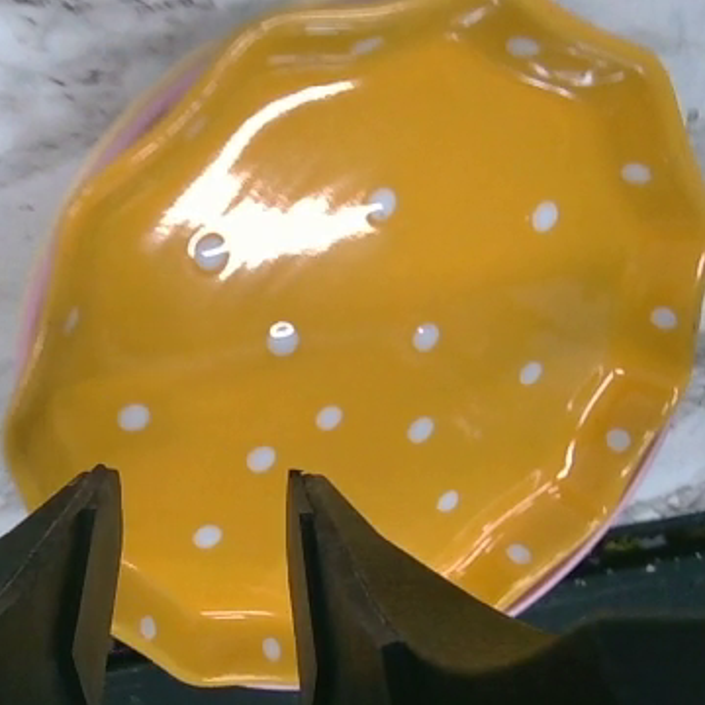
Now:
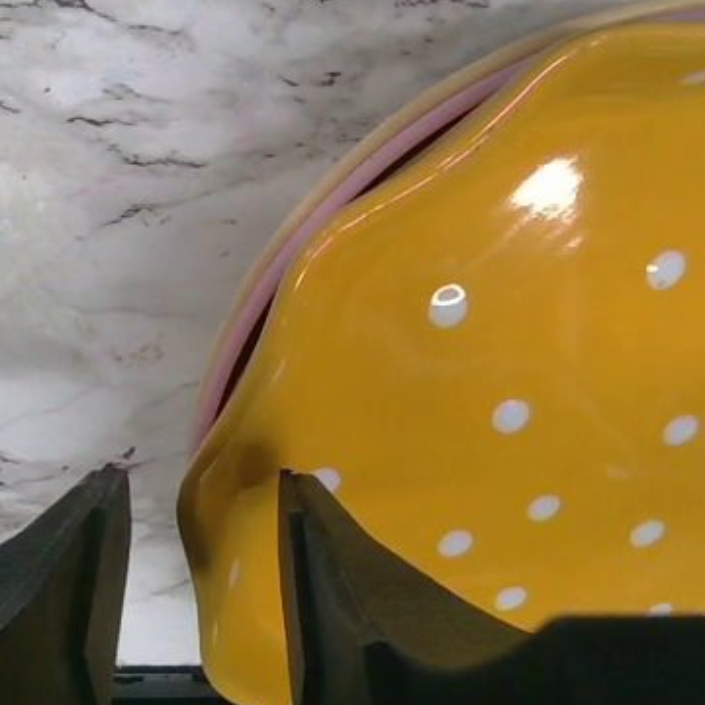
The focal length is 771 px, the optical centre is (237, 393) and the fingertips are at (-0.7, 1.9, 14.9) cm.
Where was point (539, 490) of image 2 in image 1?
[321, 402]
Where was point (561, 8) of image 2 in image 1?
[274, 5]
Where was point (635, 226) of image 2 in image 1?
[347, 170]
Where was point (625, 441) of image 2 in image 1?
[383, 351]
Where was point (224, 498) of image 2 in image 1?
[50, 451]
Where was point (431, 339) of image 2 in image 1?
[199, 282]
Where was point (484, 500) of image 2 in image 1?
[277, 416]
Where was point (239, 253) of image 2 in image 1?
[40, 235]
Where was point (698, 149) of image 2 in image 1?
[380, 104]
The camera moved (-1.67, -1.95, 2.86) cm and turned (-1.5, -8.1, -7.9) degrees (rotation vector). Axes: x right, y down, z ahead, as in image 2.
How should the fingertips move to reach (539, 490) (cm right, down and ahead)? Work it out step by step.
In image 1: (321, 402)
Lens distortion: small
Corrected for the turn = (321, 402) rotated by (1.5, 8.1, 7.9) degrees = (433, 401)
Disparity in x = 433 - 539 = -106 px
Pixels from centre = 433 - 237 = 196 px
Depth = (focal length * move right - pixels from centre * move ahead) / disparity = (771 * (-1.67) - 196 * 2.86) / (-106) = (-1287.57 - 560.56) / (-106) = -1848.13 / (-106) = 17.4 cm
Right of the camera = (x - centre x) * depth / focal length = (539 - 237) * 17.4 / 771 = 6.8 cm
Down from the camera = (y - centre y) * depth / focal length = (490 - 393) * 17.4 / 771 = 2.2 cm
From the fingertips = (right, down, depth) - fingertips = (6.8, 2.2, 17.4) - (-0.7, 1.9, 14.9) = (7.5, 0.3, 2.5) cm
Between the fingers? no
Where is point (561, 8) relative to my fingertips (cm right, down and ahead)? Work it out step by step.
In image 1: (274, 5)
Lens distortion: small
Corrected for the turn = (274, 5) rotated by (1.5, 8.1, 7.9) degrees = (443, -13)
Disparity in x = 443 - 561 = -118 px
Pixels from centre = 443 - 237 = 206 px
Depth = (focal length * move right - pixels from centre * move ahead) / disparity = (771 * (-1.67) - 206 * 2.86) / (-118) = (-1287.57 - 589.16) / (-118) = -1876.73 / (-118) = 15.9 cm
Right of the camera = (x - centre x) * depth / focal length = (561 - 237) * 15.9 / 771 = 6.7 cm
Down from the camera = (y - centre y) * depth / focal length = (8 - 393) * 15.9 / 771 = -7.9 cm
From the fingertips = (right, down, depth) - fingertips = (6.7, -7.9, 15.9) - (-0.7, 1.9, 14.9) = (7.4, -9.8, 1.0) cm
Between the fingers? no
